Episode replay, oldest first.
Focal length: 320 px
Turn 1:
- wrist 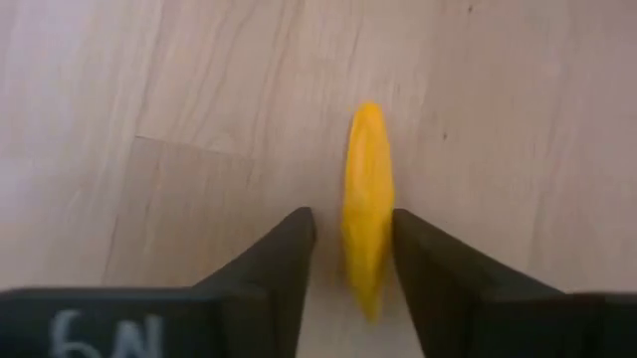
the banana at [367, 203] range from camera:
10 centimetres
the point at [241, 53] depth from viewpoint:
11 centimetres
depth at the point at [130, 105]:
10 centimetres
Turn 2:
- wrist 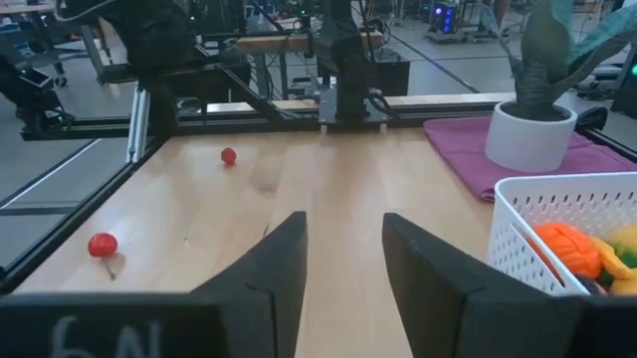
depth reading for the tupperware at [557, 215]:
29 centimetres
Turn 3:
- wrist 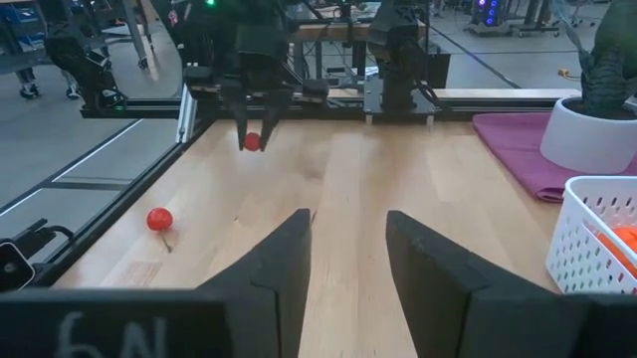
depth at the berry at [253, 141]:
42 centimetres
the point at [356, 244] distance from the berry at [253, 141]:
19 centimetres
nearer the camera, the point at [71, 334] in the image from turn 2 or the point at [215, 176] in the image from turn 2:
The point at [71, 334] in the image from turn 2
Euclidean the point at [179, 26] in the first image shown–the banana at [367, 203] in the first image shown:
8 centimetres
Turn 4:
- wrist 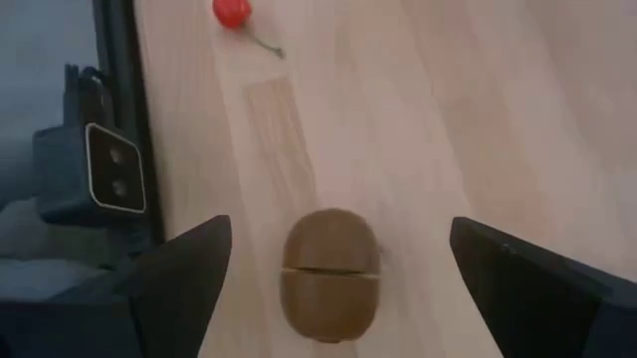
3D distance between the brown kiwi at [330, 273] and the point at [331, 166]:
8 centimetres
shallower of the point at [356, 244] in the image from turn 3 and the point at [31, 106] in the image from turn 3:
The point at [356, 244] in the image from turn 3
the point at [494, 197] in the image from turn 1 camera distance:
11 centimetres
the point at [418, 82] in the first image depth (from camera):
11 centimetres
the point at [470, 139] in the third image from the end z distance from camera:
52 centimetres
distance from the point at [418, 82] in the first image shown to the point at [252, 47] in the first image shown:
6 centimetres
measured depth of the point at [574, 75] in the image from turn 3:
313 centimetres
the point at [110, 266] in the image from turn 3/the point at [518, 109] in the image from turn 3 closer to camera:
The point at [110, 266] in the image from turn 3
